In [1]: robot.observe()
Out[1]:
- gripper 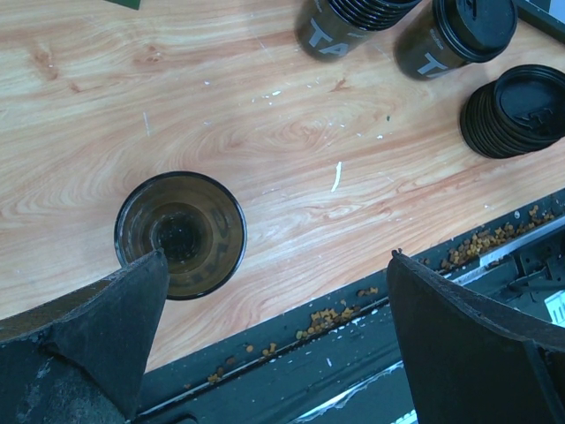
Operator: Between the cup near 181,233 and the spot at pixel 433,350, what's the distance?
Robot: My estimate is 194mm.
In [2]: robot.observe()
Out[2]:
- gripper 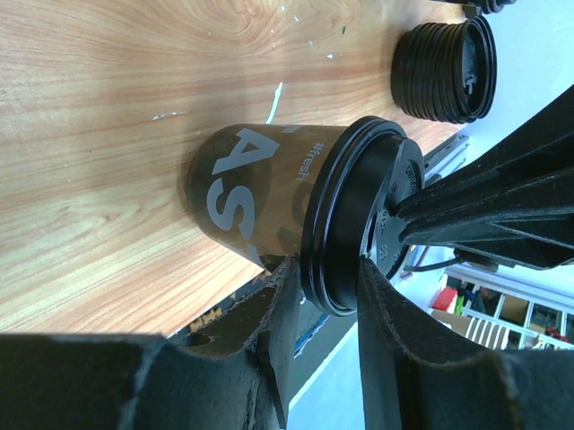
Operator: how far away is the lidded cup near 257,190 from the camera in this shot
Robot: Maybe 164mm.
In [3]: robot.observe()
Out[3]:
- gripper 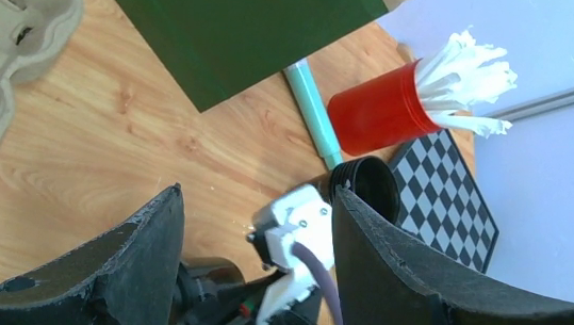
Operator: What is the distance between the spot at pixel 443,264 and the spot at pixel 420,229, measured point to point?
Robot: Close to 727mm.
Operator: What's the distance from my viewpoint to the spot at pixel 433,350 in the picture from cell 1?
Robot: About 105mm from the camera.
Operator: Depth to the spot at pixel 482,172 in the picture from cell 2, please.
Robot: Depth: 152mm.
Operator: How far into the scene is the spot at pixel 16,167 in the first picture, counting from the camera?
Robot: It's roughly 315mm from the lens.
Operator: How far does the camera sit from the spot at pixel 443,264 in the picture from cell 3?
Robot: Roughly 90mm.
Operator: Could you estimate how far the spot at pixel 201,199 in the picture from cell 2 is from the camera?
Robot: The camera is 194mm from the spot at pixel 201,199 in the picture from cell 2.
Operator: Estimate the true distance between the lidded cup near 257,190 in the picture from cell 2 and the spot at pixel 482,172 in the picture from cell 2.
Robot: I'd say 94mm.
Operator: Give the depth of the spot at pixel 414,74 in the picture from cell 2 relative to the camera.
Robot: The spot at pixel 414,74 in the picture from cell 2 sits about 347mm away.
